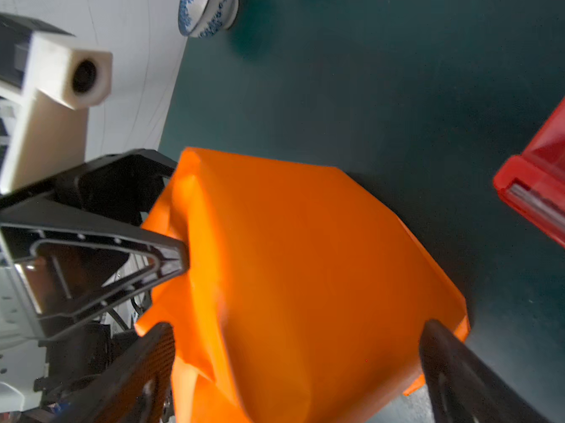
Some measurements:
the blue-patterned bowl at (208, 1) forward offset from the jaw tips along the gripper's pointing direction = 36.4 cm
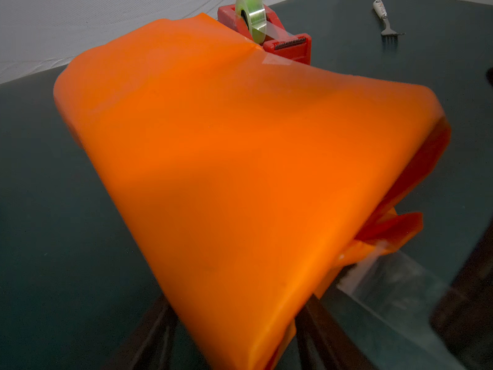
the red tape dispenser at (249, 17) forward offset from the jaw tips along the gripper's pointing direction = 21.0 cm
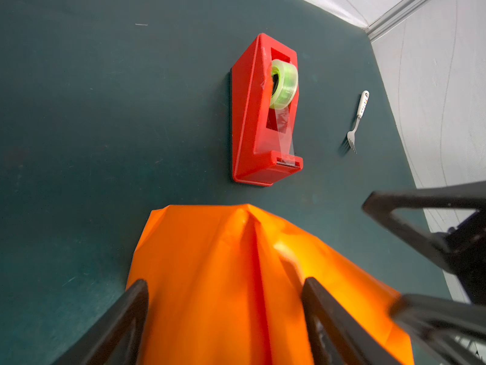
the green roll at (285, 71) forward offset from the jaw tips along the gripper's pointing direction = 17.1 cm
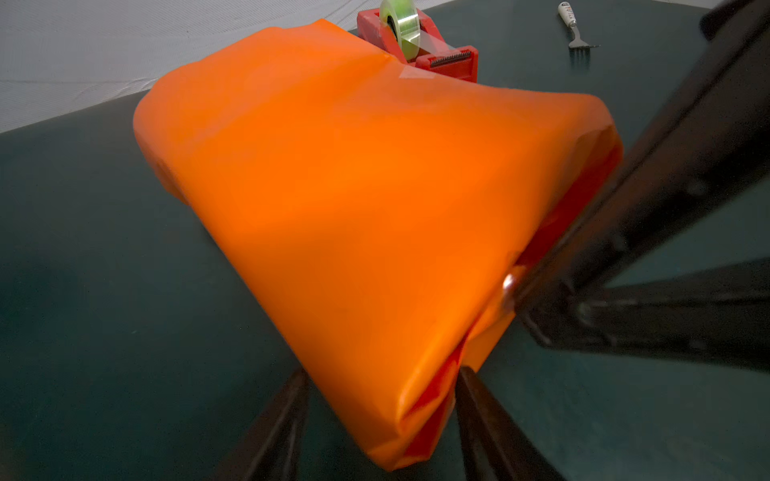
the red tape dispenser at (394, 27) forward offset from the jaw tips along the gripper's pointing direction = 22.1 cm
